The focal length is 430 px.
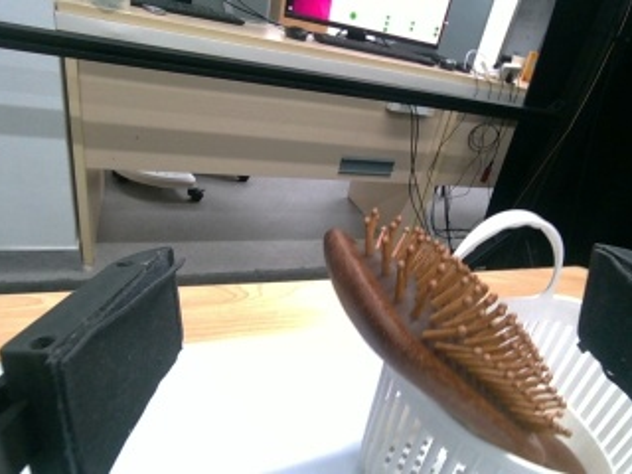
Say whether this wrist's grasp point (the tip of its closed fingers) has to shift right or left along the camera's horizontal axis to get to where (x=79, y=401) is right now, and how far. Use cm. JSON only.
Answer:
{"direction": "left", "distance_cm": 4.6}

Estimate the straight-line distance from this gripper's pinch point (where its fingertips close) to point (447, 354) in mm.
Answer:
44

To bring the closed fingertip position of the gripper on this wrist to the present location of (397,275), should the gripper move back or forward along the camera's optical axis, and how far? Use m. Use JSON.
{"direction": "forward", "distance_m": 0.031}

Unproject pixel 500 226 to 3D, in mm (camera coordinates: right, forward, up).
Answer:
(95, 217, 6)

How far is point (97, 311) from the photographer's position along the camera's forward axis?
6.5 centimetres

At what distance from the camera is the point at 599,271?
0.085m

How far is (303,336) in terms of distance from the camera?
0.343 meters

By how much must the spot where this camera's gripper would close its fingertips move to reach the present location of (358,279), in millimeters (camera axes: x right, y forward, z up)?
(0, 30, -7)

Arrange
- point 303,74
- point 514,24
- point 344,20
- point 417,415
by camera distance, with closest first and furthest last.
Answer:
point 417,415, point 303,74, point 344,20, point 514,24

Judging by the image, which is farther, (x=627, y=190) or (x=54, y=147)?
(x=627, y=190)

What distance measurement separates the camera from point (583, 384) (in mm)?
270

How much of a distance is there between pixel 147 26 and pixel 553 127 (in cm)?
116.4

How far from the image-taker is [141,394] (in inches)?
2.99

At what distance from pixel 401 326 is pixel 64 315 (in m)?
0.092

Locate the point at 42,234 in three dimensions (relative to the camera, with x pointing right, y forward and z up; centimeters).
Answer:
(-78.2, 125.4, 0.8)

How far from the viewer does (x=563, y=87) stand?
122.9 centimetres

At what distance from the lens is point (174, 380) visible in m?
0.285

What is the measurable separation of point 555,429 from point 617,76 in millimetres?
1390

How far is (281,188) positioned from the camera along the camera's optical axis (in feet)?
6.970

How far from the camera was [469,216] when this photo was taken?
1.831 m

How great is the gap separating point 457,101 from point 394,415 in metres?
1.070

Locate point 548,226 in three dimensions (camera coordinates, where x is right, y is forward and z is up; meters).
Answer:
(0.130, 0.234, 0.006)

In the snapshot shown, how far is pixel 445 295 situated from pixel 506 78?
1672mm

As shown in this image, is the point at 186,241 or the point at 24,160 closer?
the point at 24,160

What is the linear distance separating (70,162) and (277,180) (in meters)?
1.119

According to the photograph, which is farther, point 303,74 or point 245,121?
point 245,121

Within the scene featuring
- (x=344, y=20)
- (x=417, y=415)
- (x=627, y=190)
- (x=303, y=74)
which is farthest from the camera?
(x=344, y=20)
